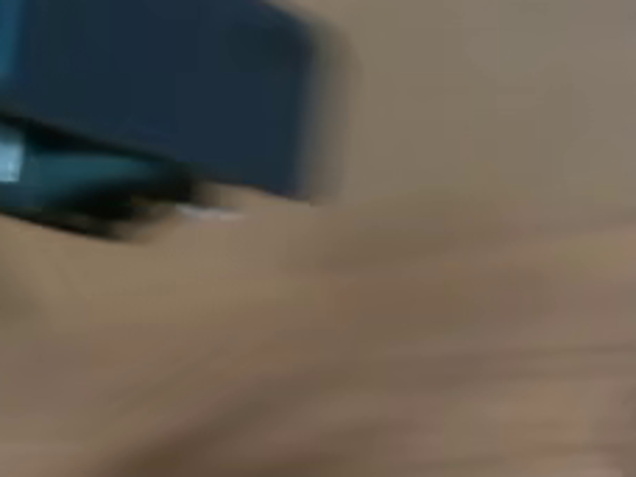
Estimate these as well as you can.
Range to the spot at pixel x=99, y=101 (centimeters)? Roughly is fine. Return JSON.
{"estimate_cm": 32}
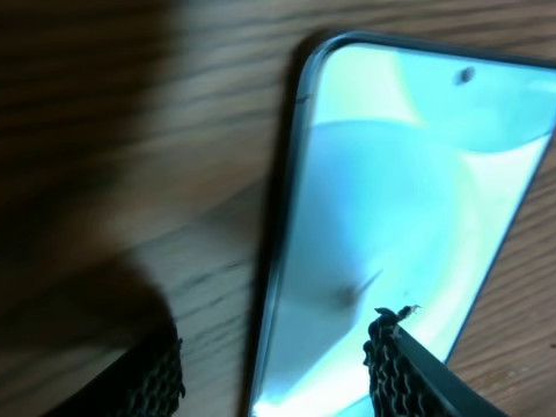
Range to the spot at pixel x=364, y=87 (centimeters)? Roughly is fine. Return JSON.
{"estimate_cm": 8}
